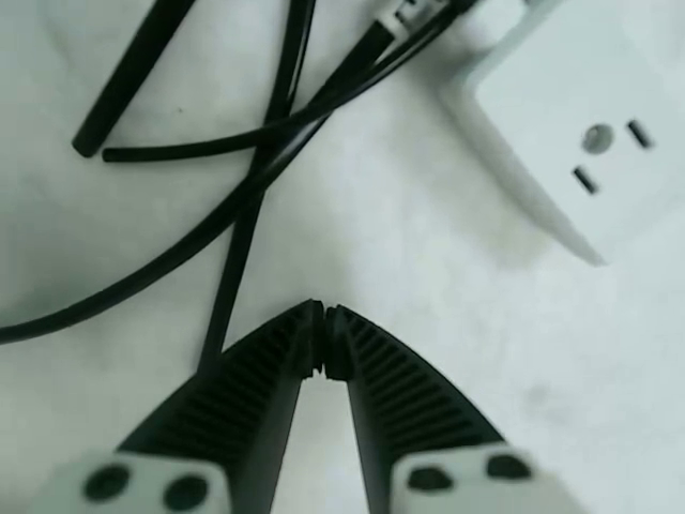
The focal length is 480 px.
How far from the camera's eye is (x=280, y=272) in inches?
5.12

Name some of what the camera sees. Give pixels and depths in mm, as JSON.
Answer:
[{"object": "white outlet socket", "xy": [557, 161], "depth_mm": 97}]

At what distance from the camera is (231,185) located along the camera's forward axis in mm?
122

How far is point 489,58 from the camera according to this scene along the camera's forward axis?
91 millimetres

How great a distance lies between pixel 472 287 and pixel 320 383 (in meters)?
0.052

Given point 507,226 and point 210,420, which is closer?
point 210,420

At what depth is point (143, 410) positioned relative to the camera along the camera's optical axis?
0.474 ft

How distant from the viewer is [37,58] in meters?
0.113

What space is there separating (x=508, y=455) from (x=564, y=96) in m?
0.065

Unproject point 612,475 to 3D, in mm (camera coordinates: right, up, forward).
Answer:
(86, -71, 152)

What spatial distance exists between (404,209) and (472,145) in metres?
0.023

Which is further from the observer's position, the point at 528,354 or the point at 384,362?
the point at 528,354

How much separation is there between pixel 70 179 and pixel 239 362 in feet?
0.213

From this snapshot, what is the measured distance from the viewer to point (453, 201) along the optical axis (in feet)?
0.406

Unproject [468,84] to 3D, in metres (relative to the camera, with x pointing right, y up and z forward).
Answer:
(0.025, 0.031, 0.092)

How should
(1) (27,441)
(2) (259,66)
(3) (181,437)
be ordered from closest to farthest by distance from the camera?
1. (3) (181,437)
2. (2) (259,66)
3. (1) (27,441)

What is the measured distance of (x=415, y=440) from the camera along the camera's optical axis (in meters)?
0.082

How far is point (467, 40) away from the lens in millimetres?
94
